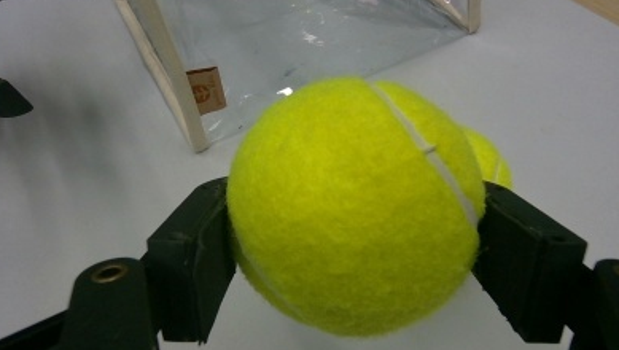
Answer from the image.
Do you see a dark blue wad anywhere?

No

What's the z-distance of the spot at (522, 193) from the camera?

20.6 cm

